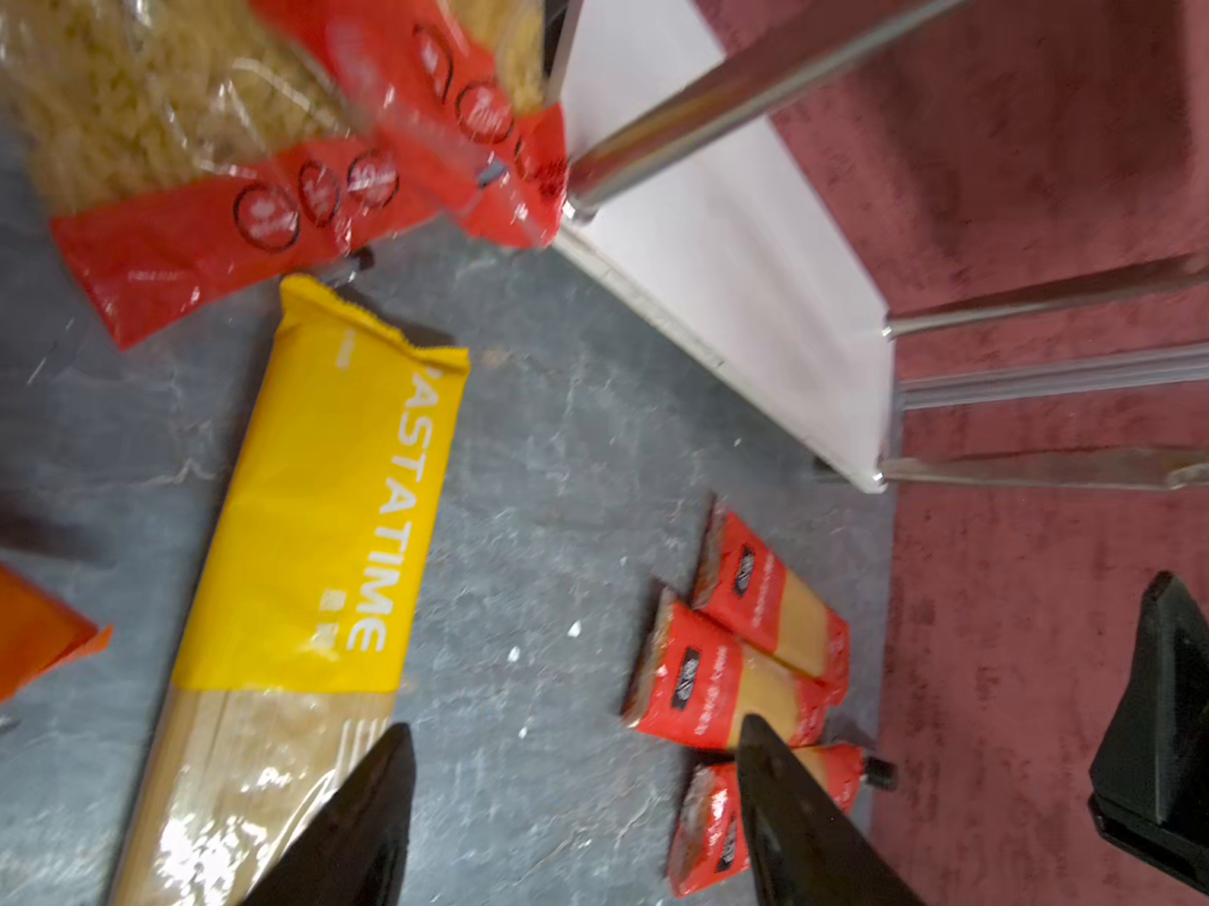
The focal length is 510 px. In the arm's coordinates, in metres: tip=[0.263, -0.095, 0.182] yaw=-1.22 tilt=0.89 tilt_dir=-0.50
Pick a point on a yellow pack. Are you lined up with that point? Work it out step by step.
Yellow pack: at (300, 619)
Where the gripper would land, going straight down: (310, 613)
Gap right in the image ≈ -0.004 m
Gap up in the image ≈ -0.002 m
Image right, in the arm's axes = (cos(yaw), sin(yaw)) = (cos(-1.22), sin(-1.22)) = (0.344, -0.939)
Image up, in the arm's axes = (-sin(yaw), cos(yaw)) = (0.939, 0.344)
Move = gap right × image right + gap up × image up = -0.004 × (0.344, -0.939) + (-0.002) × (0.939, 0.344) = (-0.003, 0.003) m
Goal = tip + move = (0.263, -0.095) + (-0.003, 0.003) = (0.260, -0.092) m
Length of the move = √((-0.003)² + 0.003²) = 0.004 m
Lined up (within 0.02 m)? 0.004 < 0.02, so yes
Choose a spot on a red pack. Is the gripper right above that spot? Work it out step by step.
Red pack: at (706, 679)
Where the gripper would land, going straight down: (310, 613)
Gap right in the image ≈ 0.272 m
Gap up in the image ≈ -0.085 m
Image right, in the arm's axes = (cos(yaw), sin(yaw)) = (cos(-1.22), sin(-1.22)) = (0.344, -0.939)
Image up, in the arm's axes = (-sin(yaw), cos(yaw)) = (0.939, 0.344)
Move = gap right × image right + gap up × image up = 0.272 × (0.344, -0.939) + (-0.085) × (0.939, 0.344) = (0.014, -0.285) m
Goal = tip + move = (0.263, -0.095) + (0.014, -0.285) = (0.277, -0.380) m
Length of the move = √(0.014² + (-0.285)²) = 0.285 m
Lined up (within 0.02 m)? 0.285 ≥ 0.02, so no
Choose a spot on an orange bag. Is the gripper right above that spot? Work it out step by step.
Orange bag: at (11, 632)
Where the gripper would land, going straight down: (310, 613)
Gap right in the image ≈ -0.080 m
Gap up in the image ≈ 0.011 m, ignoring height (the point only appears below the landing spot because of the viewpoint)
Image right, in the arm's axes = (cos(yaw), sin(yaw)) = (cos(-1.22), sin(-1.22)) = (0.344, -0.939)
Image up, in the arm's axes = (-sin(yaw), cos(yaw)) = (0.939, 0.344)
Move = gap right × image right + gap up × image up = -0.080 × (0.344, -0.939) + 0.011 × (0.939, 0.344) = (-0.017, 0.079) m
Goal = tip + move = (0.263, -0.095) + (-0.017, 0.079) = (0.246, -0.016) m
Length of the move = √((-0.017)² + 0.079²) = 0.081 m
Lined up (within 0.02 m)? 0.081 ≥ 0.02, so no
